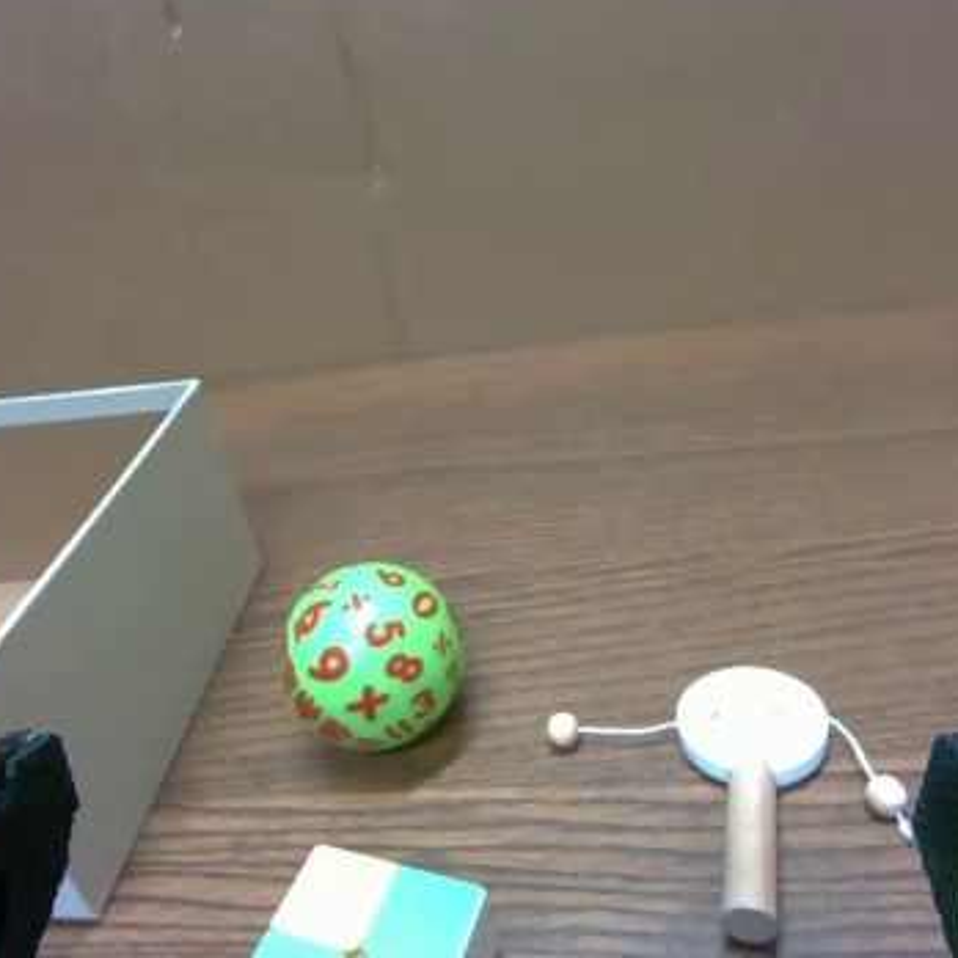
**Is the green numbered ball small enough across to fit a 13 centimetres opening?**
yes

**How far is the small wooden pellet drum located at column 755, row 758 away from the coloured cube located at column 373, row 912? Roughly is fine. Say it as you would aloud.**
fourteen centimetres

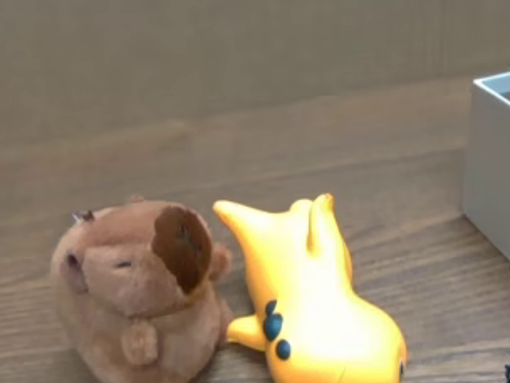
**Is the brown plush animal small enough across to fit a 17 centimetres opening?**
yes

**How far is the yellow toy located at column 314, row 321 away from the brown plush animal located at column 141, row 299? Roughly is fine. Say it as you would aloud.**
eight centimetres

